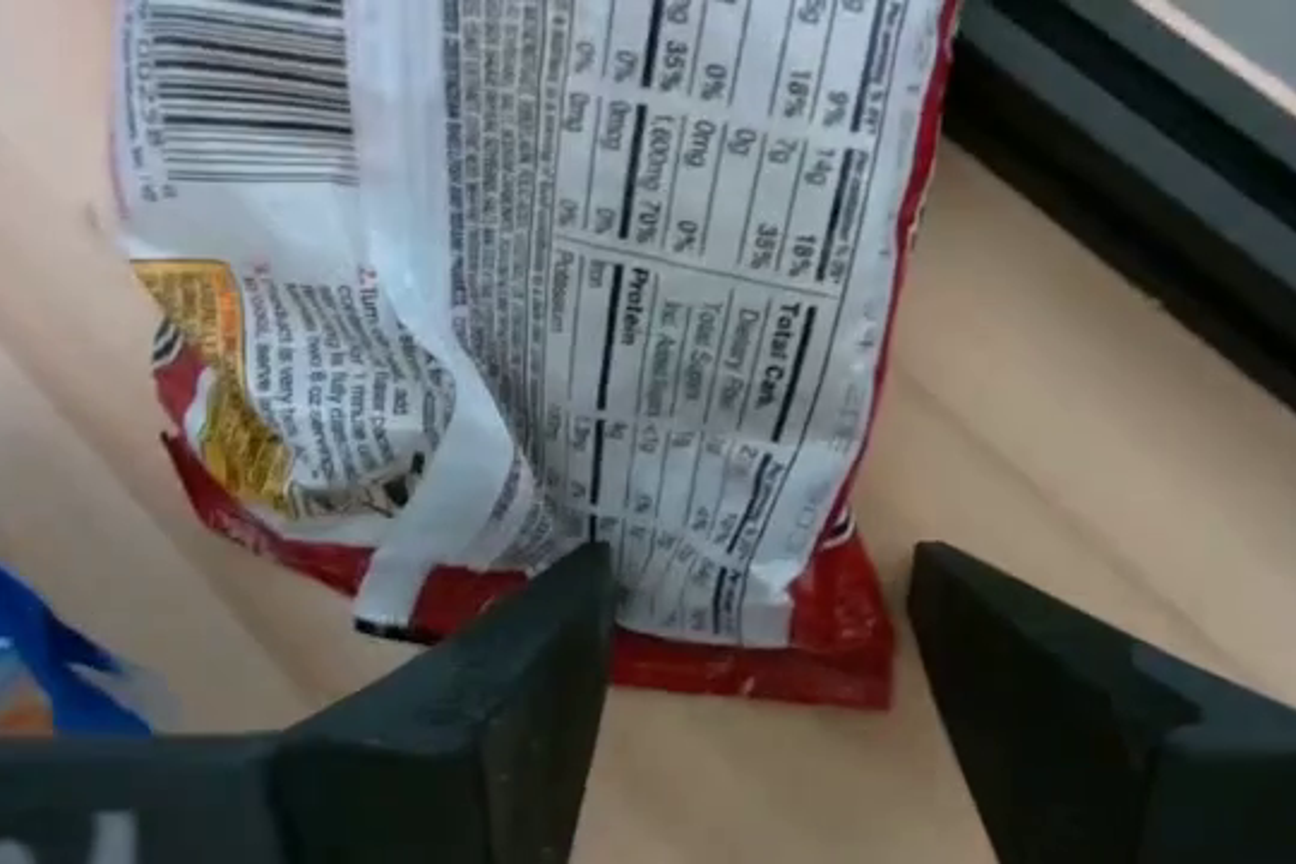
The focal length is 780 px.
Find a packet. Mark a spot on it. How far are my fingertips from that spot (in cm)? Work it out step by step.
Where the fingertips would meet: at (774, 569), depth ≈ 10.9 cm
Packet: at (522, 219), depth ≈ 8.4 cm
Ahead = object depth - fingertip depth = 8.4 - 10.9 = -2.5 cm
Right of the fingertips ≈ -3.0 cm
Down from the fingertips ≈ -4.2 cm
Distance = √(ahead² + right² + down²) = √((-2.5)² + (-3.0)² + (-4.2)²) = 5.7 cm
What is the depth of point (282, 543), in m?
0.110
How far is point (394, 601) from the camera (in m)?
0.103
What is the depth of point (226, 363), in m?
0.092
